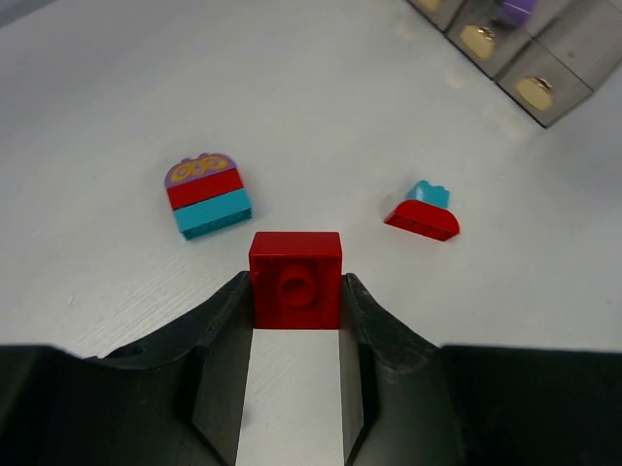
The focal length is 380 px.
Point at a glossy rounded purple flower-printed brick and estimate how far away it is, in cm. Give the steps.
Position in the image: (189, 170)
Edge pixels: (165, 177), (229, 157)
Size in the image = sqrt((229 - 165)^2 + (177 - 157)^2) = 67 px
Real size: about 5.6 cm
Depth = focal length * real size / size in the image = 380 * 5.6 / 67 = 31.8 cm
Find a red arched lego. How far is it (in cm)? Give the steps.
Position in the image: (424, 218)
Edge pixels: (395, 210), (459, 229)
Size in the image = sqrt((459 - 395)^2 + (229 - 210)^2) = 67 px
Real size: about 6.1 cm
Depth = focal length * real size / size in the image = 380 * 6.1 / 67 = 34.6 cm
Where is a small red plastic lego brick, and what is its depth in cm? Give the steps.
Position in the image: (294, 264)
Edge pixels: (295, 232), (295, 328)
Size in the image = 328 - 232 = 96 px
Real size: about 3.5 cm
Depth = focal length * real size / size in the image = 380 * 3.5 / 96 = 13.9 cm
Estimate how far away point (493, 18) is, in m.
0.381
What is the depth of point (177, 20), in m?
0.395
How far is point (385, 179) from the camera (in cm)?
37.8
